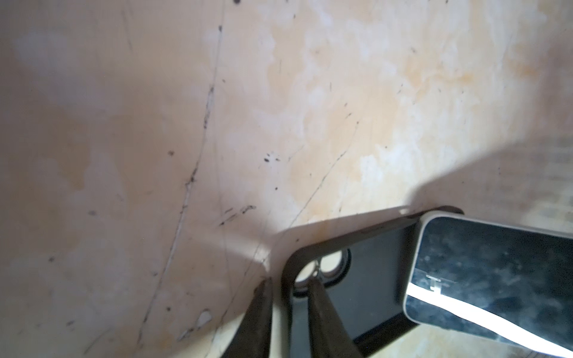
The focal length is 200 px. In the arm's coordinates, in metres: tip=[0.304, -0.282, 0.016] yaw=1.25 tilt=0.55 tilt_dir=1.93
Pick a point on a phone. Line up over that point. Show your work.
Phone: pixel (490, 286)
Going straight down, the gripper lands at: (288, 292)
Error right in the picture ≈ 0.116 m
Error up in the picture ≈ -0.013 m (as if seen from straight overhead; perspective puts the point's pixel above the landing spot)
Picture right, in the arm's axes = (cos(yaw), sin(yaw)) = (cos(1.25), sin(1.25)) = (0.315, 0.949)
Picture up, in the arm's axes = (-sin(yaw), cos(yaw)) = (-0.949, 0.315)
Move = error right * picture right + error up * picture up = 0.116 * (0.315, 0.949) + (-0.013) * (-0.949, 0.315) = (0.049, 0.106) m
New position = tip + move = (0.304, -0.282) + (0.049, 0.106) = (0.353, -0.176) m
Length of the move = sqrt(0.049^2 + 0.106^2) = 0.117 m
Lined up to begin with (within 0.02 m)? 0.117 >= 0.02, so no
